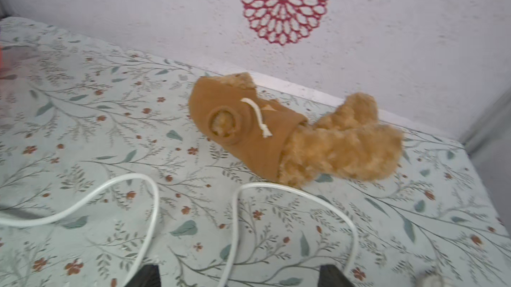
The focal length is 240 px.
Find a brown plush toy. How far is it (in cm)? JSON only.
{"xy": [350, 146], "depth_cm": 28.3}
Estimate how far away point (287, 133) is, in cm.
30.6
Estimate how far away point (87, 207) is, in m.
0.305
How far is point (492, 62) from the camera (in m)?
0.428
